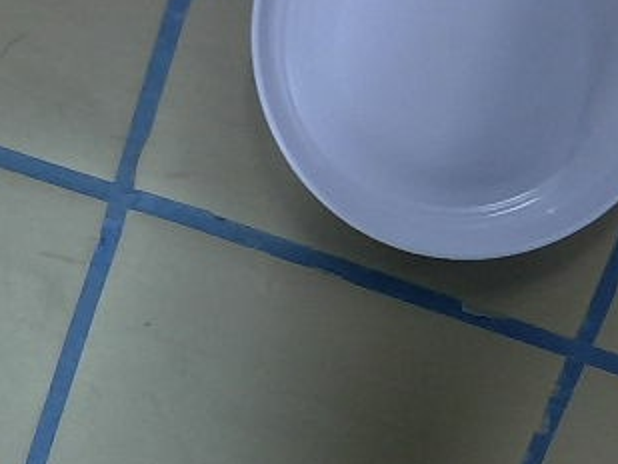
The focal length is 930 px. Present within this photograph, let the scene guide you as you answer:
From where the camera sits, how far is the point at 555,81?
45.8 centimetres

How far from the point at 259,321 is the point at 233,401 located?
0.145ft

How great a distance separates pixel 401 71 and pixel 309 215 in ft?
0.265

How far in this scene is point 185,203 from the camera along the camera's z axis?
457mm

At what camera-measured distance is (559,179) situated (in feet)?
1.506

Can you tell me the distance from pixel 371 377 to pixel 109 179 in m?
0.166

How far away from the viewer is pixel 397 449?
480mm

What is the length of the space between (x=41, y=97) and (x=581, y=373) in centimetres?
30.3

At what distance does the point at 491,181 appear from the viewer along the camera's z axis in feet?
1.510

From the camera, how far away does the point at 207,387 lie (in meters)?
0.469

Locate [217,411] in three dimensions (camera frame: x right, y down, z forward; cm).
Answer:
(-4.7, 9.2, 47.1)

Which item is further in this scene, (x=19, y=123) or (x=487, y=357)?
(x=487, y=357)

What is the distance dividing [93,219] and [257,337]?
10.1cm

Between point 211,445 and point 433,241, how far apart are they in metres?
0.154

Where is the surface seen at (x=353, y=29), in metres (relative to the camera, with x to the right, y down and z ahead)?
(0.020, -0.095, 0.446)

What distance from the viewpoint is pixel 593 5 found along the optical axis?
454 millimetres

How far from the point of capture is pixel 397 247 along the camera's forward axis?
17.40 inches

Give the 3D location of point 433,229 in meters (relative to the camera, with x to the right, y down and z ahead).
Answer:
(0.059, -0.001, 0.451)

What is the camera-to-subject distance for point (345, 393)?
47.4cm
